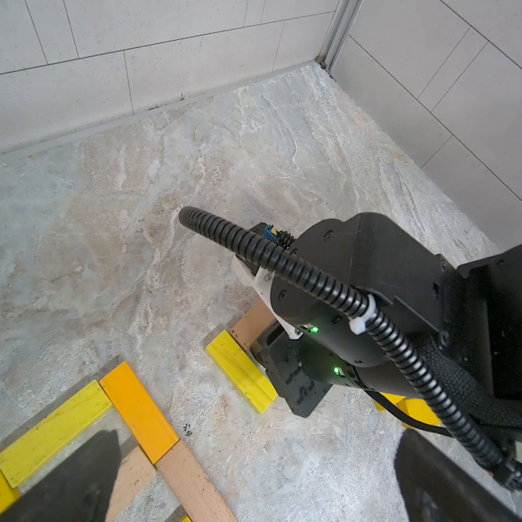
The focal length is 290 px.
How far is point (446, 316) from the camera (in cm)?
12.5
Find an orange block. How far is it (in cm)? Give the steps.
Position in the image: (154, 433)
Opposite edges: (111, 371), (166, 452)
Size in the image = sqrt((166 - 111)^2 + (452 - 371)^2) = 98 px
Actual size ≈ 8.8 cm
Distance from the camera = focal length * actual size / size in the image = 290 * 8.8 / 98 = 26.0 cm
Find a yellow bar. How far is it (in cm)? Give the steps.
Position in the image: (250, 381)
Opposite edges: (214, 339), (269, 403)
Size in the image = sqrt((269 - 214)^2 + (403 - 339)^2) = 84 px
Actual size ≈ 8.8 cm
Distance from the camera = focal length * actual size / size in the image = 290 * 8.8 / 84 = 30.4 cm
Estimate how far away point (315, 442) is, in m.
0.32
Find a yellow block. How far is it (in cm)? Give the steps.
Position in the image: (24, 457)
Opposite edges: (42, 420), (64, 446)
Size in the image = sqrt((64 - 42)^2 + (446 - 420)^2) = 34 px
Actual size ≈ 2.9 cm
Distance from the camera = focal length * actual size / size in the image = 290 * 2.9 / 34 = 24.7 cm
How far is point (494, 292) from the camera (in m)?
0.14
